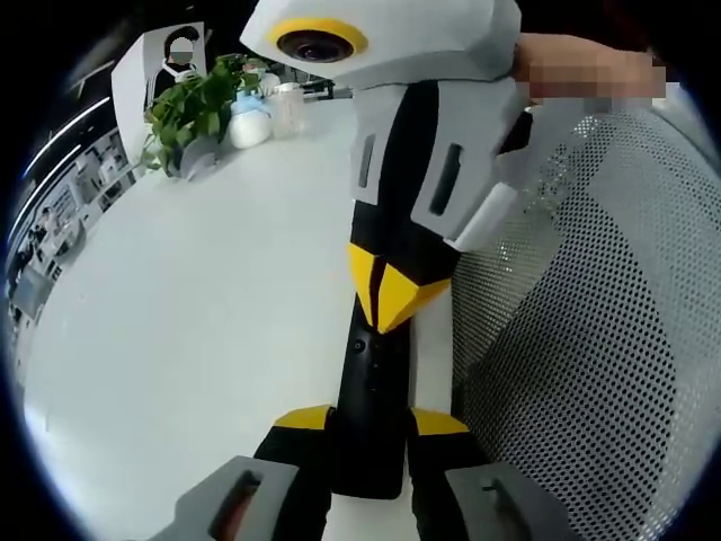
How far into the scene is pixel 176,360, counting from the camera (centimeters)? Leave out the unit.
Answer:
14.0
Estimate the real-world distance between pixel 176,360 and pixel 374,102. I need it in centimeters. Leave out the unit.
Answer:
22.3
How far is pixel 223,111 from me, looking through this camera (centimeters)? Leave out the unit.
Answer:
34.5
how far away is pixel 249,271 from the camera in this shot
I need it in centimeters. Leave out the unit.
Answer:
19.9
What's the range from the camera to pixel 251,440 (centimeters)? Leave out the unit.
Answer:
11.3
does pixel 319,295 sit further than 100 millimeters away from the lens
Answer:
yes
